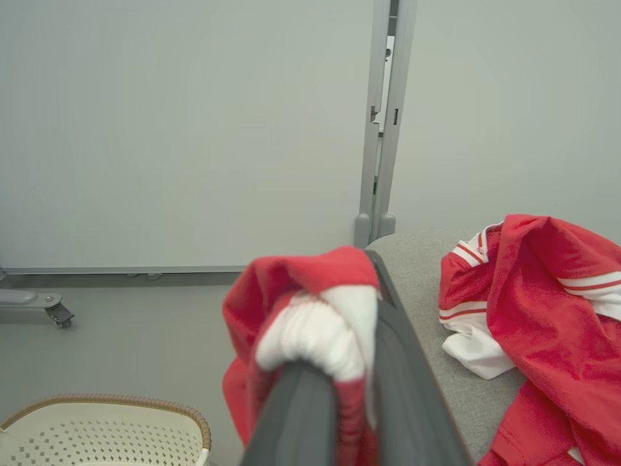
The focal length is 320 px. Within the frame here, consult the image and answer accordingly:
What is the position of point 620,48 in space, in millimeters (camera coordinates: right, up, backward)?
(699, 420, -614)

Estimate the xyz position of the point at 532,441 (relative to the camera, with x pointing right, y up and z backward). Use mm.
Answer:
(147, -140, -192)

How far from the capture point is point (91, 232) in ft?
2.73

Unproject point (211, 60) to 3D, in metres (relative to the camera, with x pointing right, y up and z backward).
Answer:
(-0.199, 0.348, -0.656)

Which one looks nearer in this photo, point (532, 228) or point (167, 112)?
point (532, 228)

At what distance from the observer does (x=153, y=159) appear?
2.451ft

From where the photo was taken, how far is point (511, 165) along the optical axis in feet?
2.45

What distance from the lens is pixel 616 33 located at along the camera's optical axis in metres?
0.60

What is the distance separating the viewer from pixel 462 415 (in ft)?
0.78

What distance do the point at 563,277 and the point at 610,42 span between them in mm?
748

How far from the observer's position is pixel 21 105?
2.269 feet

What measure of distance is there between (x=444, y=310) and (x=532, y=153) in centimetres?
67.4

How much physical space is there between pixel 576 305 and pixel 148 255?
2.939 feet

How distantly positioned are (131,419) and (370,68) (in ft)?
2.46

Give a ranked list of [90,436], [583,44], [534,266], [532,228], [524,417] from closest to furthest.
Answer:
1. [524,417]
2. [532,228]
3. [534,266]
4. [90,436]
5. [583,44]

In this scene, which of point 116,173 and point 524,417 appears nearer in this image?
point 524,417

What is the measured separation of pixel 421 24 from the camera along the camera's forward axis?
2.021 feet

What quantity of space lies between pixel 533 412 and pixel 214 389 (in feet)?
1.92

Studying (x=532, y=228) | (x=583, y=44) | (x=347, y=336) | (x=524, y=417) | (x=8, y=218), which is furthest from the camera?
(x=8, y=218)

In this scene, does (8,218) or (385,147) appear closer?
(385,147)

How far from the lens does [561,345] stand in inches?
8.46

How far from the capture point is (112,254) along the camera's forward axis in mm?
864

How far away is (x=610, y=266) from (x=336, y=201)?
604mm
